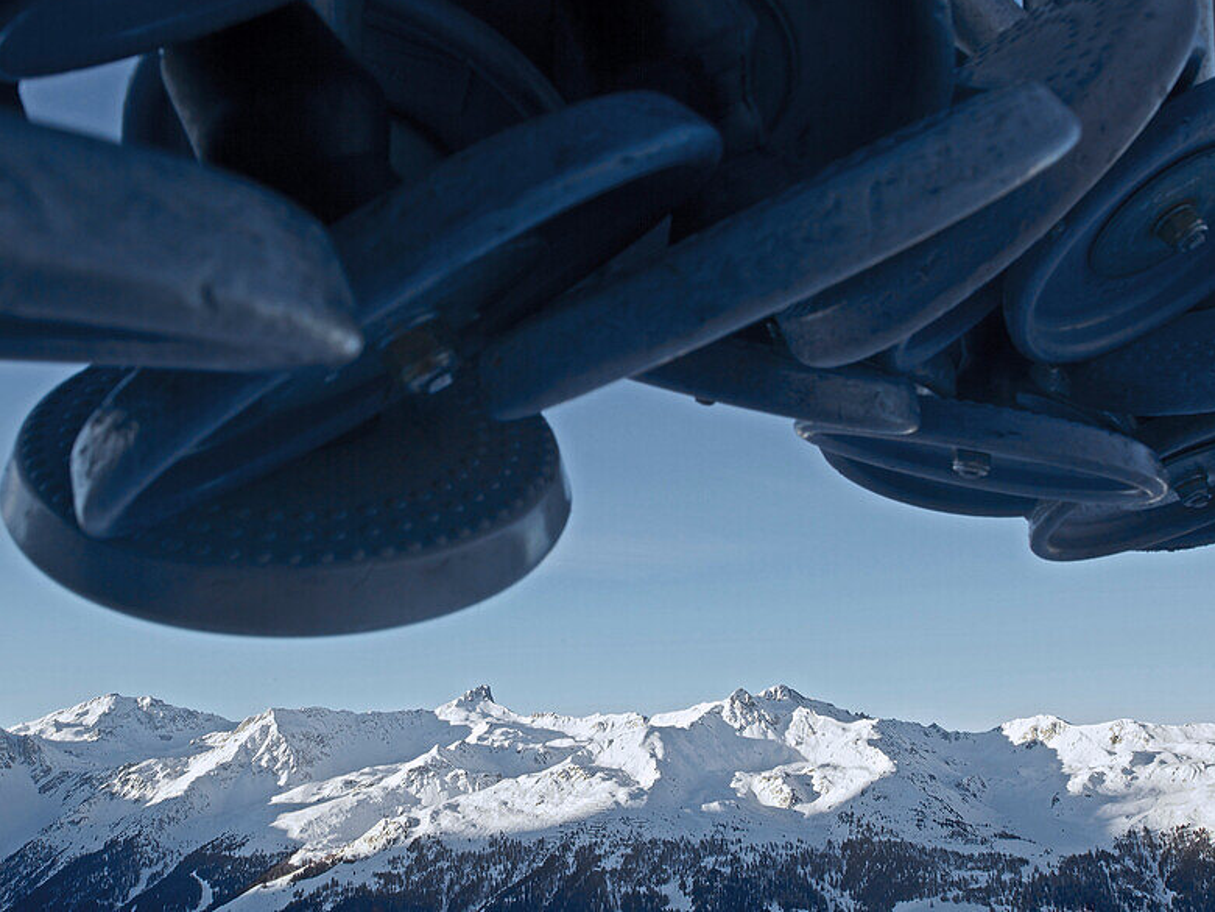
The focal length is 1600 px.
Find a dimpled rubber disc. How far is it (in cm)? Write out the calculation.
Location: (418, 284)
Opposite edges: (78, 512), (690, 114)
Apparent span = √((690 − 78)² + (512 − 114)²) = 730 px
True span ≈ 30.3 cm
Distance from the camera = focal length × true span ÷ apparent span = 1600 × 30.3 ÷ 730 = 66.4 cm
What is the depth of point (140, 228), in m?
0.472
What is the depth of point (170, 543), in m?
0.867
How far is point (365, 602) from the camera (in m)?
0.873
